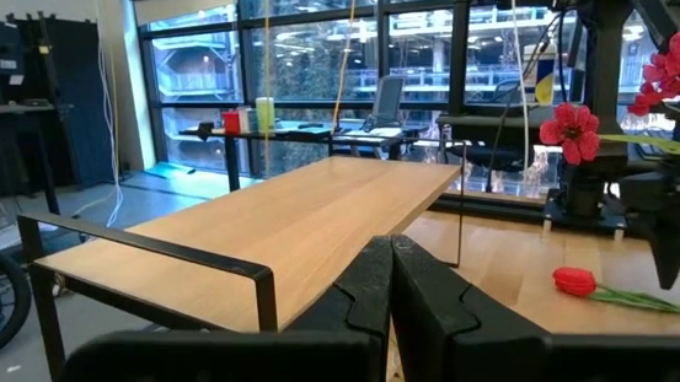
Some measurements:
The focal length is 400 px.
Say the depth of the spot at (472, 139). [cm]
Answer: 111.9 cm
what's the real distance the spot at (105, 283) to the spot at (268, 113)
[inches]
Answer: 85.7 in
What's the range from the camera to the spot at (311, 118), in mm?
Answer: 3531 mm
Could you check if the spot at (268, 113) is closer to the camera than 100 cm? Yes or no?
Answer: no
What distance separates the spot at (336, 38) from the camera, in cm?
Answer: 330.2 cm
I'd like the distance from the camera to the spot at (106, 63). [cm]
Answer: 373.1 cm
